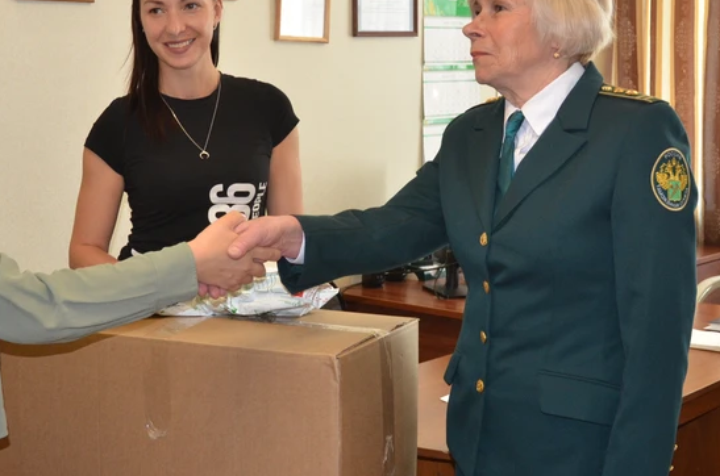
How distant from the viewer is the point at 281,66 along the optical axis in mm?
3584

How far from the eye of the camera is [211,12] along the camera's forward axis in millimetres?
2347

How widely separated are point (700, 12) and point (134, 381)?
12.8 ft

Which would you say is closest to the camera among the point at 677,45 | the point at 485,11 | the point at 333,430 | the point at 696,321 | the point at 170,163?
the point at 333,430

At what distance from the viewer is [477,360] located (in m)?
1.81

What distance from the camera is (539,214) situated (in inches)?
68.0

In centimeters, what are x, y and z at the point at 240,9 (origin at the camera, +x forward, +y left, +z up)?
(341, 36, 68)

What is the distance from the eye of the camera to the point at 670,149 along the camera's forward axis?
1700 mm

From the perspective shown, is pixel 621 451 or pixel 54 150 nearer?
pixel 621 451

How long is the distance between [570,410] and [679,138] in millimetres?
438

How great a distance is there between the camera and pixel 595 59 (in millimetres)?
5100

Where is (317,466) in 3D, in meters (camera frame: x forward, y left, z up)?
(1.50, 0.06, -0.30)

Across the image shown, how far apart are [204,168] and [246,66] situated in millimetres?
1229

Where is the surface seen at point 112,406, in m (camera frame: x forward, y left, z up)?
(1.63, 0.36, -0.24)

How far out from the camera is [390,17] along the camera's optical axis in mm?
4003

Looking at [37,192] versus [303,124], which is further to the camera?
[303,124]

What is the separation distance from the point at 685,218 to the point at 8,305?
95 centimetres

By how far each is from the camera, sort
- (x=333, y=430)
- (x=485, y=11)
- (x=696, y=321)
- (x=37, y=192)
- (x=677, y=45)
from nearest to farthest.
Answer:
1. (x=333, y=430)
2. (x=485, y=11)
3. (x=37, y=192)
4. (x=696, y=321)
5. (x=677, y=45)

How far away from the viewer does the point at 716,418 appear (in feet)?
9.73

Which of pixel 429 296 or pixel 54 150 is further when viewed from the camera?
pixel 429 296

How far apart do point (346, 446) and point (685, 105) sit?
3.81m

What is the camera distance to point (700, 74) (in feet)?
16.1

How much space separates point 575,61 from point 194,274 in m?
0.73
